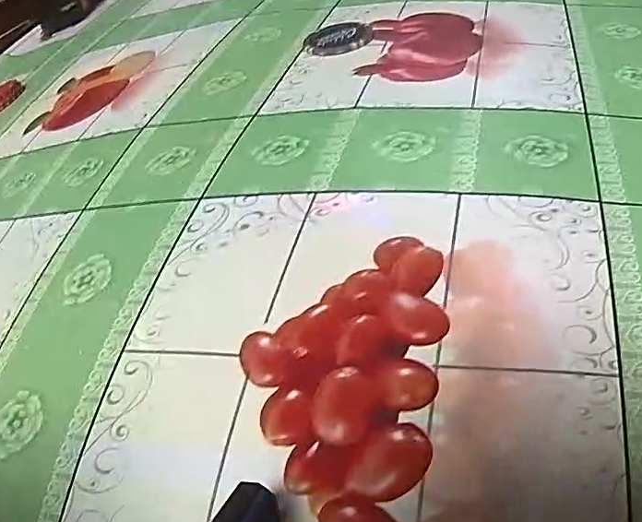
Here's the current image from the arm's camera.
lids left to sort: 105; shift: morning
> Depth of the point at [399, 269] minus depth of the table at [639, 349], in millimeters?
37 millimetres
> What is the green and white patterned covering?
A tablecloth with fruit prints
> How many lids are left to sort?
105 lids
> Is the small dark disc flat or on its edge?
It is lying flat.
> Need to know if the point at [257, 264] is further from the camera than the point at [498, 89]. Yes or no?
no
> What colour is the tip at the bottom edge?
Black
